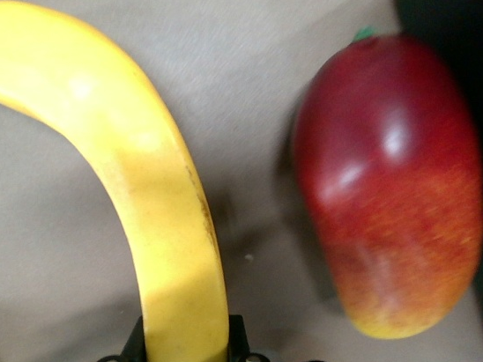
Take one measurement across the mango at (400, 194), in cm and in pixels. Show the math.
Real size ~ 10.6 cm
Edge pixels: (345, 47), (445, 315)
Apparent size = sqrt((445 - 345)**2 + (315 - 47)**2) = 286 px
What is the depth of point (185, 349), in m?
0.136
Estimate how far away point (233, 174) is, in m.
0.160
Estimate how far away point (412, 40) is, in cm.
11.5
